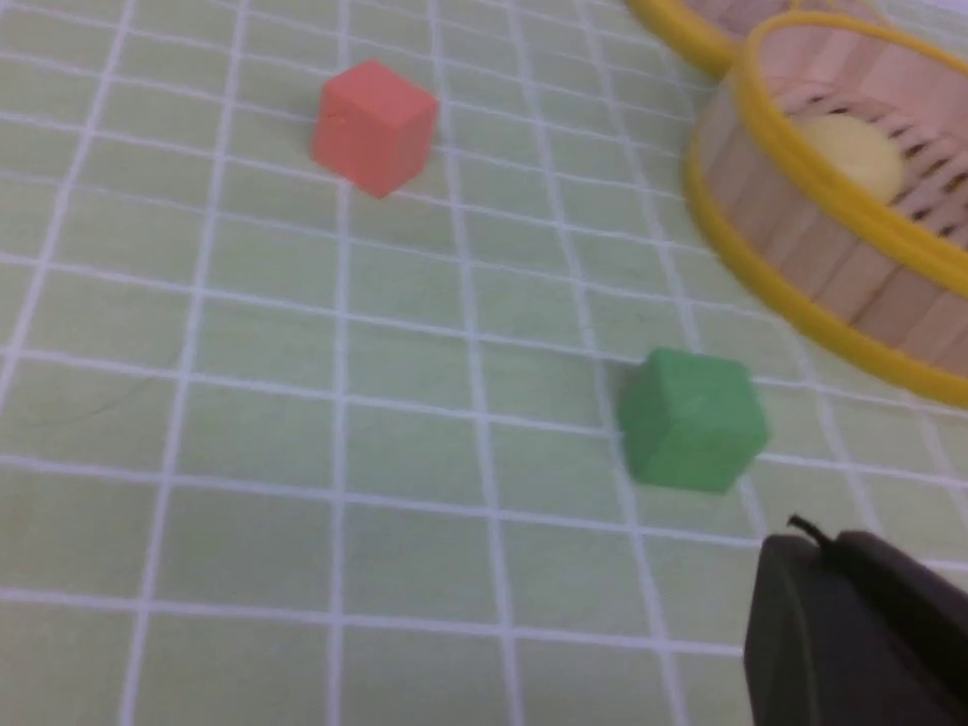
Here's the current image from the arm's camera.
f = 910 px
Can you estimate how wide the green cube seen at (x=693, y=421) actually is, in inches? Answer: about 2.1 inches
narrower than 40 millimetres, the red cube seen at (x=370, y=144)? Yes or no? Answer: no
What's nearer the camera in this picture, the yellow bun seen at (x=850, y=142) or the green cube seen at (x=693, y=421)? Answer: the green cube
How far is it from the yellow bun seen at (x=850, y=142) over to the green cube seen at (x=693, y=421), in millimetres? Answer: about 184 millimetres
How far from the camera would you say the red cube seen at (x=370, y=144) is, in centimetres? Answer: about 36.0 centimetres
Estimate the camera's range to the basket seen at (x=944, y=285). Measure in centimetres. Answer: about 35.9 centimetres
